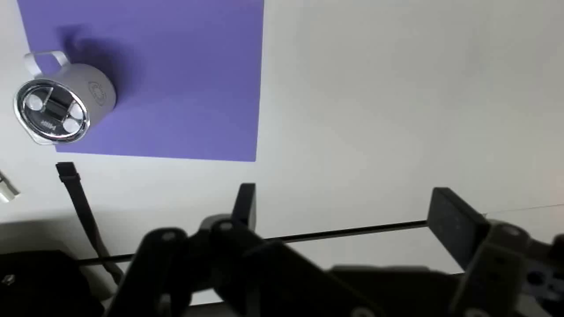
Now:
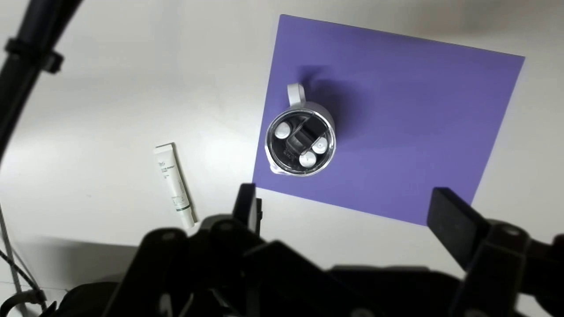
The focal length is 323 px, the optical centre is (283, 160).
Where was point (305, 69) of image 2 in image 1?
[64, 30]
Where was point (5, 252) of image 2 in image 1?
out of view
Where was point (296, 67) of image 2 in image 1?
[55, 29]
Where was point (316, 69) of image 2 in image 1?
[75, 29]
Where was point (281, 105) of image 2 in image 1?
[53, 70]
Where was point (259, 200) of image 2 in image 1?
[68, 162]
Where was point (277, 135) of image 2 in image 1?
[30, 107]
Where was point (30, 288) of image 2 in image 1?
out of view
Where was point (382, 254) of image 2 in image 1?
[197, 189]
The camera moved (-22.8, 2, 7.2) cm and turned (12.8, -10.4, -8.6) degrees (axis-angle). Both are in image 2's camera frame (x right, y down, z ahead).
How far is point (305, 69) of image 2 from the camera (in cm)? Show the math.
Same point in image 1: (64, 30)
Lens distortion: small
Without the rotation = (64, 30) rotated by (-12.8, 10.4, 8.6) degrees = (165, 94)
Shift in x = 165 - 305 = -140 px
Pixels from centre = 165 - 283 = -118 px
Depth = (focal length * move right - pixels from centre * move ahead) / shift = (323 * (-22.8) - (-118) * 7.2) / (-140) = (-7364.4 - (-849.6)) / (-140) = -6514.8 / (-140) = 46.5 cm
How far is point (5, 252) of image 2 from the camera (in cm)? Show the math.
Same point in image 1: out of view, so can't triangulate
Estimated depth ~ 63.0 cm
